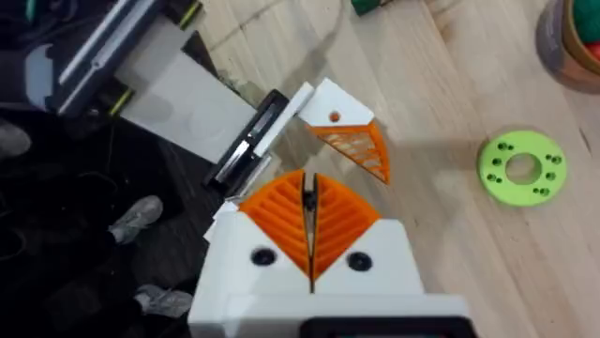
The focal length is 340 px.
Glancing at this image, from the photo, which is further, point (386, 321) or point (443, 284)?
point (443, 284)

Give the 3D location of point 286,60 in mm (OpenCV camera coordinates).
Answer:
(-24, -141, 466)

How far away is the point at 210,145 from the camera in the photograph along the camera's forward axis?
0.26 metres

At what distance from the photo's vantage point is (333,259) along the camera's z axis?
0.396ft

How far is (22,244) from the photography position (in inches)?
44.94

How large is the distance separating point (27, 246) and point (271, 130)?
51.07 inches

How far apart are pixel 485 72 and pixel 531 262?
237 millimetres

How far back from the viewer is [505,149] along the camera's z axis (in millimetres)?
396

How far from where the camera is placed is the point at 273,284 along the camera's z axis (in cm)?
10.4

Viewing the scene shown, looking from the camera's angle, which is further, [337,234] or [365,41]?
[365,41]

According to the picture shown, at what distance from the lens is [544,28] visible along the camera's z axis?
36.6 cm

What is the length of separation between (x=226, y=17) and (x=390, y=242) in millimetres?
453

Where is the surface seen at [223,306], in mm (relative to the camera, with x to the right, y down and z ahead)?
(-23, 40, 97)

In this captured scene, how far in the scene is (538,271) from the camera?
416 millimetres

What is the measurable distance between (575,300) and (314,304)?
0.47m

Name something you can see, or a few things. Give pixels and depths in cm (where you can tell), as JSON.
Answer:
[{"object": "black slotted holder", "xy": [250, 145], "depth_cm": 27.9}, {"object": "lime-green flat ring", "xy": [520, 168]}]

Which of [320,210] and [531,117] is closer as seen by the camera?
[320,210]

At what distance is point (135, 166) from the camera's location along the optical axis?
1.59 meters
